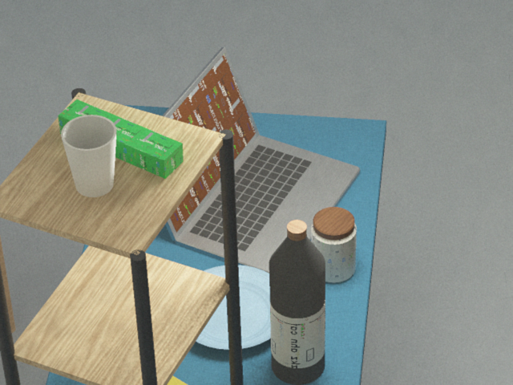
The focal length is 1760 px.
Q1. How wide must the gripper open to fit around the cup (m)? Use a full sentence.
A1. The real-world width of the cup is close to 0.06 m.

Q2. The cup length (m)? Use a full sentence.
A2. The actual length of the cup is close to 0.11 m.

Q3. Of the two, the cup and the bottle, which is closest to the camera? Use a full sentence.
A3. Comparing the cup and the bottle, the smaller distance from the camera belongs to the cup.

Q4. The box at (134, 141) vs the laptop, which is nearer the lens? Use a full sentence.
A4. Between the box at (134, 141) and the laptop, the lens is nearest to the box.

